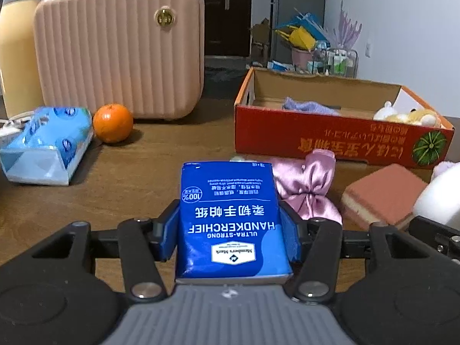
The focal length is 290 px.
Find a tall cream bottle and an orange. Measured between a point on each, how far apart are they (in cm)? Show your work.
Tall cream bottle: at (15, 44), depth ≈ 42.1 cm
Orange: at (112, 120), depth ≈ 39.7 cm
Offset in the image plane ≈ 29.5 cm
Depth offset = 42.1 − 39.7 = 2.4 cm
Straight-line distance = √(offset in the image plane² + depth offset²) = √(29.5² + 2.4²) = 29.6 cm
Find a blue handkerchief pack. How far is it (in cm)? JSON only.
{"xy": [229, 235], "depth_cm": 12.7}
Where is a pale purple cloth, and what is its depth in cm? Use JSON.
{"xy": [301, 182], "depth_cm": 24.7}
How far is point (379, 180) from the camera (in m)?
0.285
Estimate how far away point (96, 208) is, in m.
0.284
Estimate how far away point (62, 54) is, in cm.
41.8
